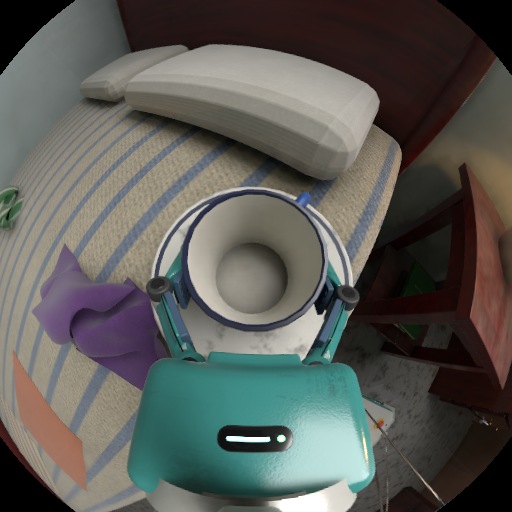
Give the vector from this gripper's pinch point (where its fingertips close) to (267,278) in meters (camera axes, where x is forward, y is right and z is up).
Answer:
(0.048, 0.013, -0.017)

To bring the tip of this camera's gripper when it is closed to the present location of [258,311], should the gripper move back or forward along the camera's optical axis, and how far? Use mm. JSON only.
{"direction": "forward", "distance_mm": 38}

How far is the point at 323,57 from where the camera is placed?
25.8 centimetres

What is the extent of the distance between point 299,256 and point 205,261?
7.4cm

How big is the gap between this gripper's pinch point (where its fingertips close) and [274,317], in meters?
0.04

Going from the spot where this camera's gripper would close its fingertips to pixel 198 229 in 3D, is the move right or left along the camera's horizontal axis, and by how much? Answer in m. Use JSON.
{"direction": "left", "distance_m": 0.034}

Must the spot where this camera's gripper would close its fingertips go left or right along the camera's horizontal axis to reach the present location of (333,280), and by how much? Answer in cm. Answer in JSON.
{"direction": "right", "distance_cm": 4.8}

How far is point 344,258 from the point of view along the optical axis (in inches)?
7.70

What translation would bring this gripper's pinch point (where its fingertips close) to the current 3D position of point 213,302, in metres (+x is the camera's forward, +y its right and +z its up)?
(-0.017, -0.026, -0.025)

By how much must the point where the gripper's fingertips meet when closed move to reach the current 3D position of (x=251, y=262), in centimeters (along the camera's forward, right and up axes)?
(5.1, -0.3, -0.1)

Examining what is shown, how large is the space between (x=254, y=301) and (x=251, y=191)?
10.5 centimetres

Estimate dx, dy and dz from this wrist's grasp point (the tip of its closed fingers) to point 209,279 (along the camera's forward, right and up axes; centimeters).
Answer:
(1.7, -3.7, -1.5)

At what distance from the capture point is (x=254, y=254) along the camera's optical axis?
0.19 m

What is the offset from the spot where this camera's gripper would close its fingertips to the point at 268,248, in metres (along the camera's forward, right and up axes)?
(0.056, 0.014, 0.013)

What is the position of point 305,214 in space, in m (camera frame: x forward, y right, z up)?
(0.112, 0.031, 0.026)

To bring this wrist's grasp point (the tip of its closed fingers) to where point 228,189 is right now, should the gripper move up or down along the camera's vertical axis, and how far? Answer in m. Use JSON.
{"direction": "up", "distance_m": 0.084}

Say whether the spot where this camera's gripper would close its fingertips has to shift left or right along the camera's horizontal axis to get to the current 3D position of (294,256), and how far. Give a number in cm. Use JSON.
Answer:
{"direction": "right", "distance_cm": 3.4}

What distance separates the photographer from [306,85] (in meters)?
0.18

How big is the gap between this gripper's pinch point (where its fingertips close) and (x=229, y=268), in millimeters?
55

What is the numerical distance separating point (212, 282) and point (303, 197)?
0.343 feet
